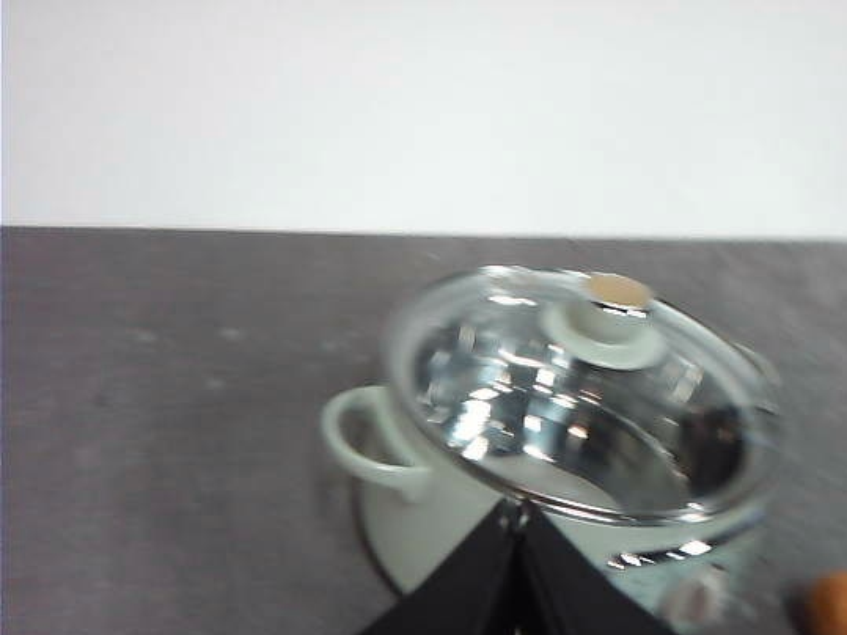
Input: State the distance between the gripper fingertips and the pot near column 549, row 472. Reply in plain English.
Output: The gap is 399 mm.
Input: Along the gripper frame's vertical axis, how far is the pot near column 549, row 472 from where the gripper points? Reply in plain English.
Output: The gripper should go 179 mm down.
